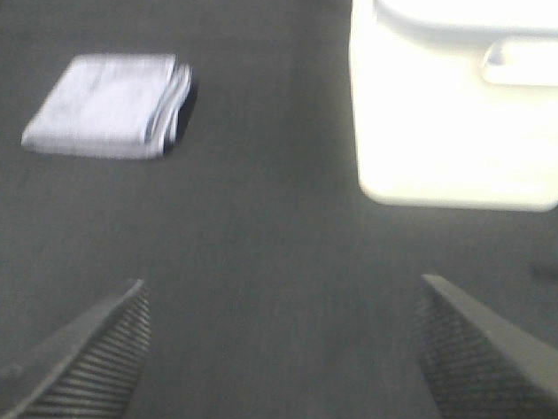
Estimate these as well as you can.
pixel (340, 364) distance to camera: 36.8 centimeters
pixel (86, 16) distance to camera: 73.4 centimeters
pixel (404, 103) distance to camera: 35.5 centimeters
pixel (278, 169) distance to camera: 51.1 centimeters
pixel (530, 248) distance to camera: 43.4 centimeters
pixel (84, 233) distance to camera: 45.5 centimeters
